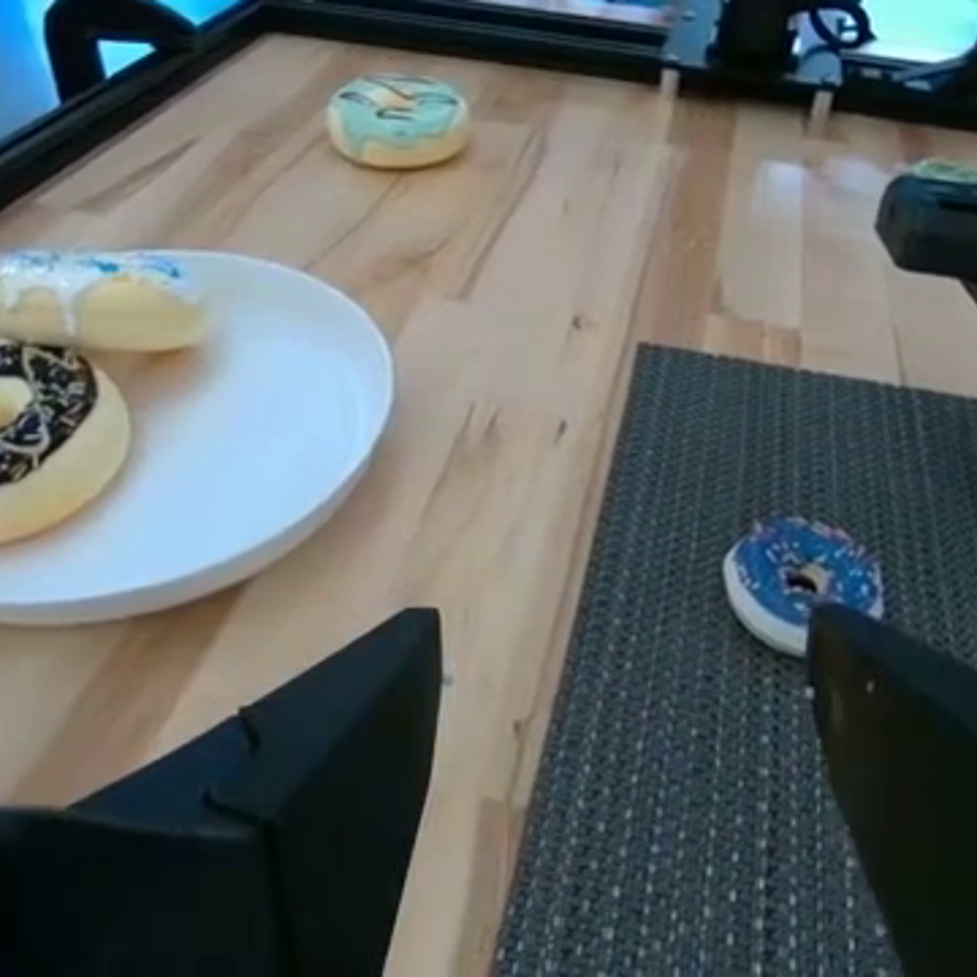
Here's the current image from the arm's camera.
- Suppose the plain white plate located at (259, 408) gets bumped leftward in the photo. Does that move it toward the centre?
- No.
- Pushing it away from the image centre, which direction does the white-iced donut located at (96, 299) go: right or left?
- Left.
- To separate the white-iced donut from the gripper, is it good advice to move the white-iced donut toward the camera image's right?
- No.
